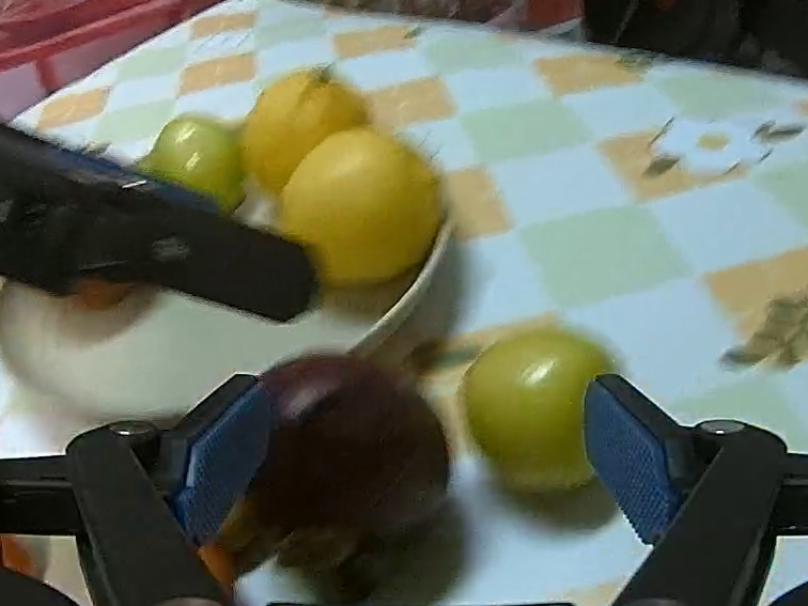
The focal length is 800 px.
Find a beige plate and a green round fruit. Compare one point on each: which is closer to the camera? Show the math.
Beige plate: pixel (138, 359), depth ~ 28.4 cm
Green round fruit: pixel (524, 388), depth ~ 19.9 cm
Compare the depths: 19.9 < 28.4
Closer: green round fruit
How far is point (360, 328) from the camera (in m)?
0.28
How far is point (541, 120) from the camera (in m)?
0.40
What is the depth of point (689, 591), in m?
0.06
